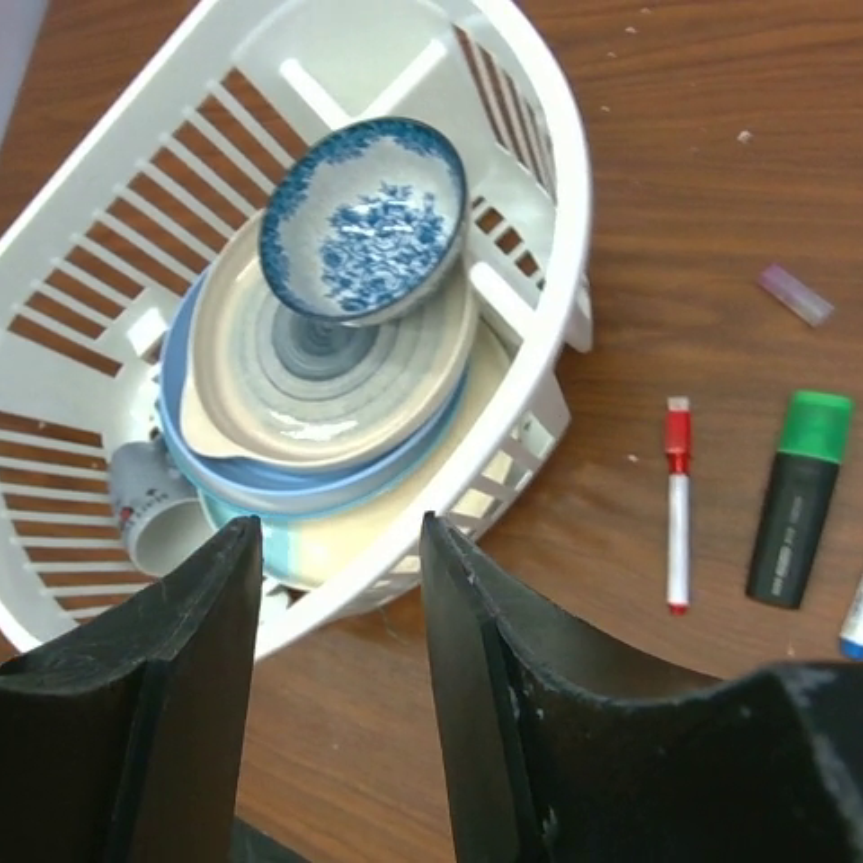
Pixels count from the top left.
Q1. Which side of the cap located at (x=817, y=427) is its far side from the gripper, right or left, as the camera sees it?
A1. Right

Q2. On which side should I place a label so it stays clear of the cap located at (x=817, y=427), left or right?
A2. Left

